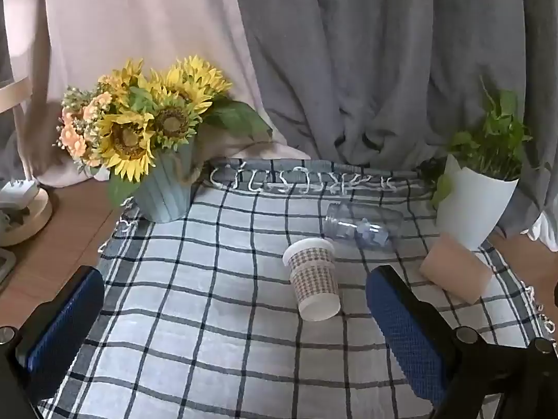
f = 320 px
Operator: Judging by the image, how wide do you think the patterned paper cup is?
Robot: 0.057 m
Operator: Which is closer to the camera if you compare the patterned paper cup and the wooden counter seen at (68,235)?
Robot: the patterned paper cup
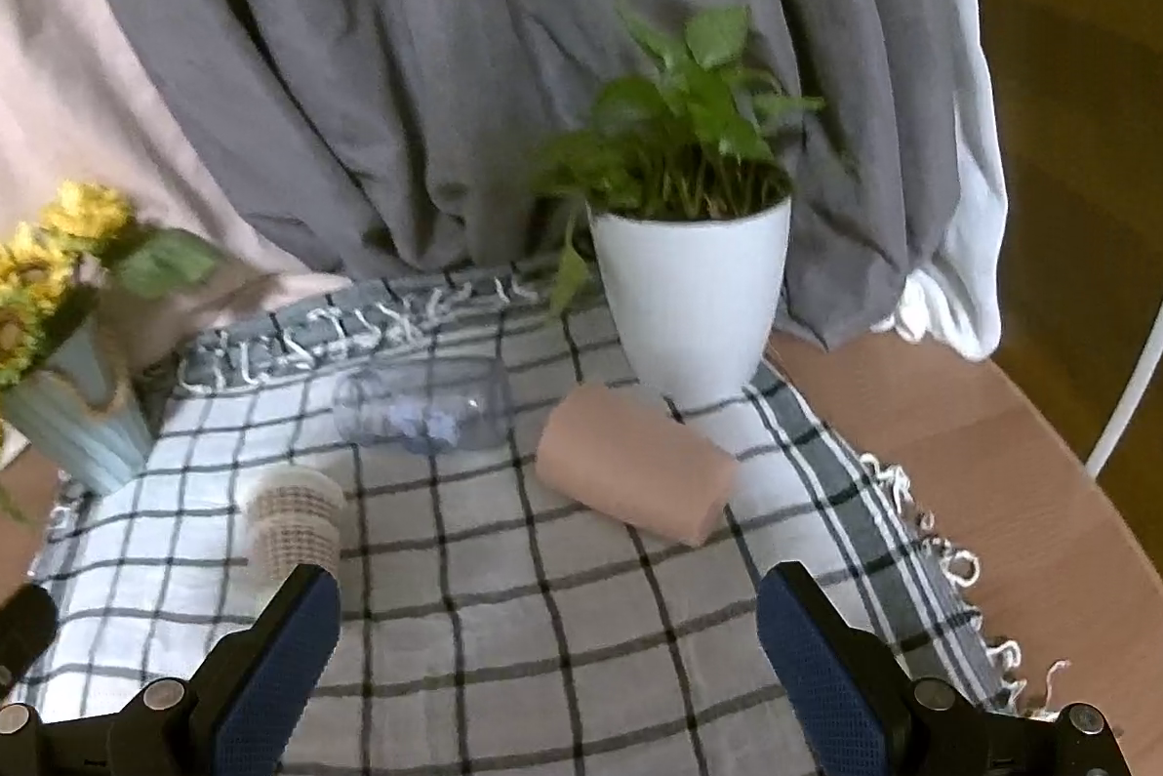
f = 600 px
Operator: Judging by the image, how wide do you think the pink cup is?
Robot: 0.073 m
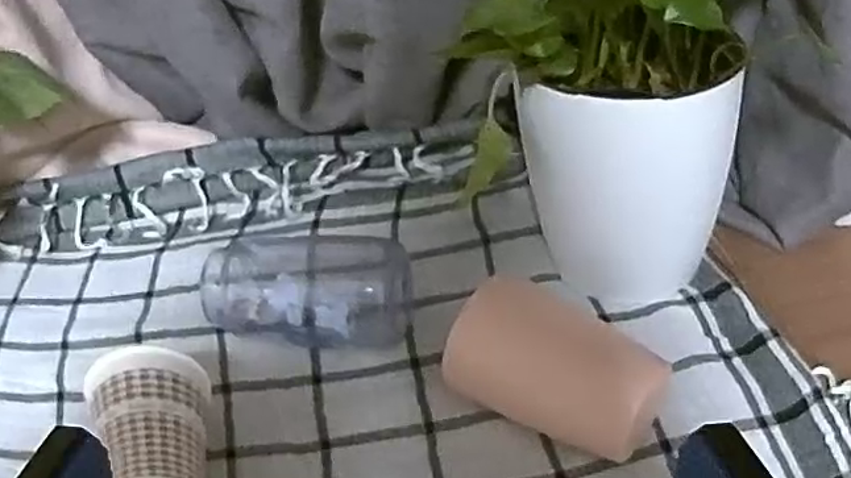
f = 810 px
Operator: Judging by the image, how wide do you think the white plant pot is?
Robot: 0.121 m
